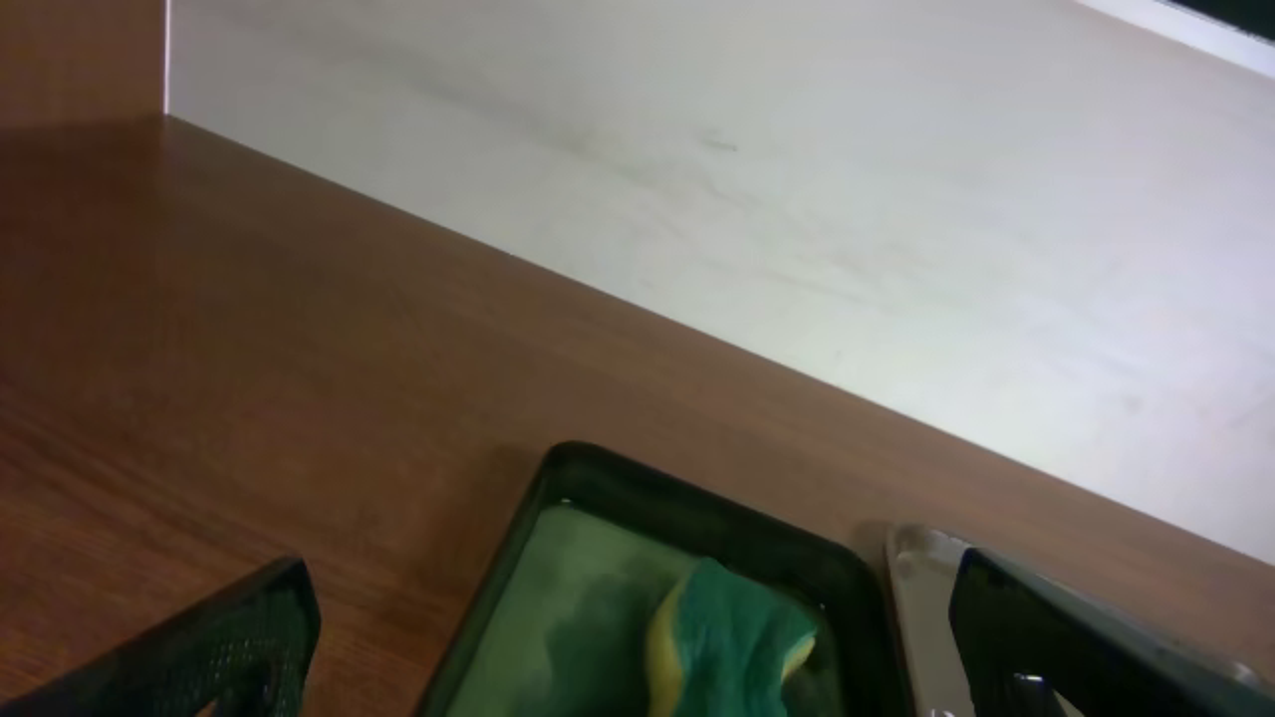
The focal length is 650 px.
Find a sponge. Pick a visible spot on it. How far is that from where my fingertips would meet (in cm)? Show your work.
Where the fingertips would meet: pixel (635, 589), depth ≈ 9.5 cm
Sponge: pixel (728, 634), depth ≈ 28.8 cm
Ahead = object depth − fingertip depth = 28.8 − 9.5 = 19.3 cm
Right of the fingertips ≈ 3.9 cm
Down from the fingertips ≈ 8.8 cm
Distance = √(ahead² + right² + down²) = √(19.3² + 3.9² + 8.8²) = 21.6 cm
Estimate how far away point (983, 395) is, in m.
0.62
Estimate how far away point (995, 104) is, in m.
0.51
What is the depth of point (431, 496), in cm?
33.4
